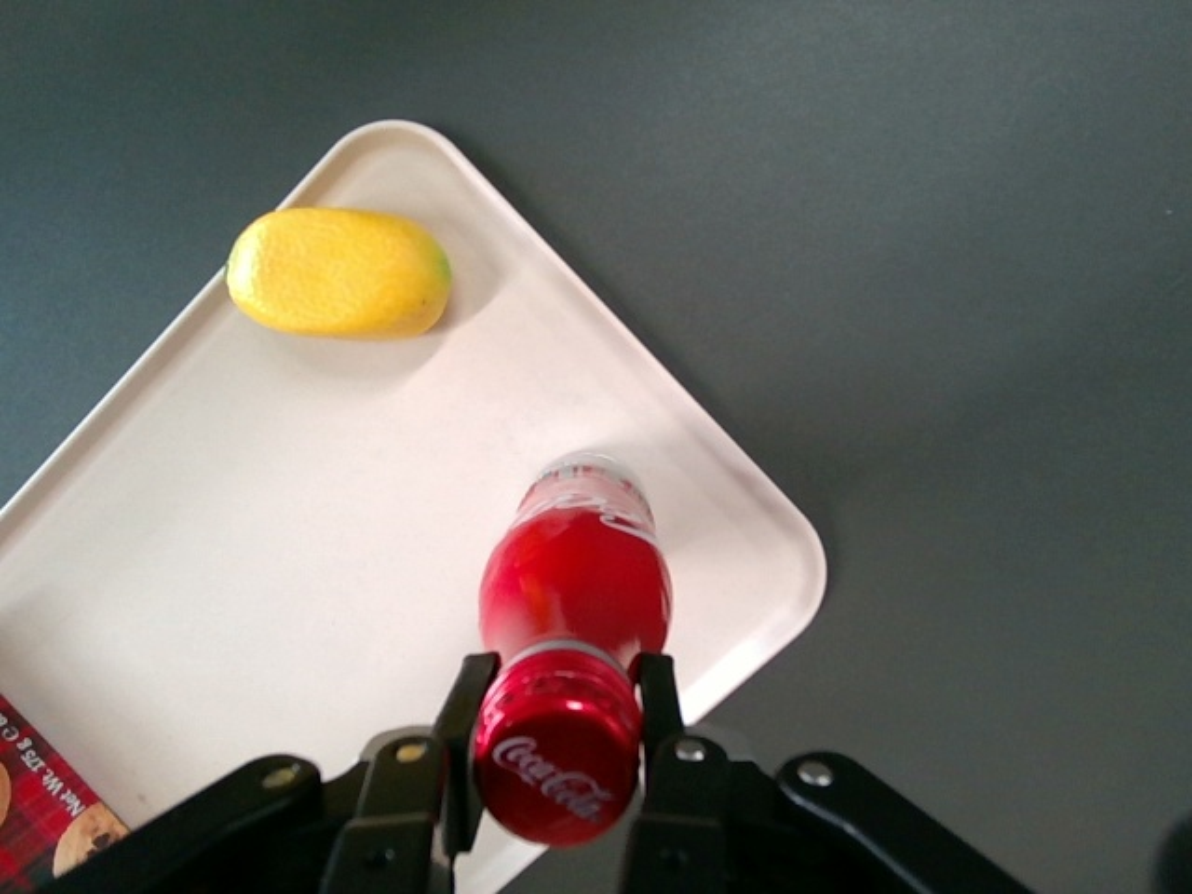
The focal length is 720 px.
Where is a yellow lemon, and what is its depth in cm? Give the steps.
Position in the image: (339, 274)
Opposite edges: (226, 265), (451, 281)
Span in pixels = √((451 - 226)² + (281 - 265)²) = 226 px
Real span ≈ 8.0 cm
Depth = focal length × real span / span in pixels = 720 × 8.0 / 226 = 25.5 cm
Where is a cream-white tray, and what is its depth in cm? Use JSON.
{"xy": [282, 541], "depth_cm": 30.8}
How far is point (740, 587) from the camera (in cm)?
29.6
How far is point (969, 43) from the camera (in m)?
0.272
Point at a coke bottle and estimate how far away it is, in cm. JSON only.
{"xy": [572, 643], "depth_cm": 12.5}
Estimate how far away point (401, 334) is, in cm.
27.3
